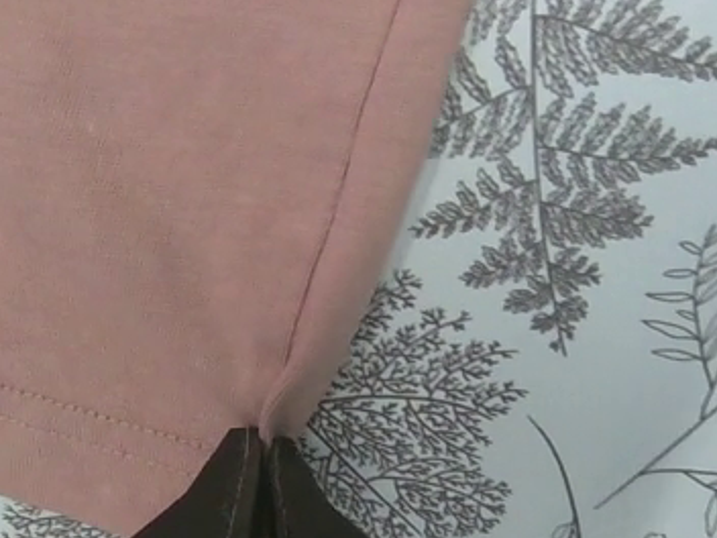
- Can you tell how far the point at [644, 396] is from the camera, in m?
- Looks like 0.142 metres.
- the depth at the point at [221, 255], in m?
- Approximately 0.139 metres.
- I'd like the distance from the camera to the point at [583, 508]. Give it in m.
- About 0.149 metres.
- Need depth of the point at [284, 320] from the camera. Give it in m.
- About 0.141 metres from the camera.
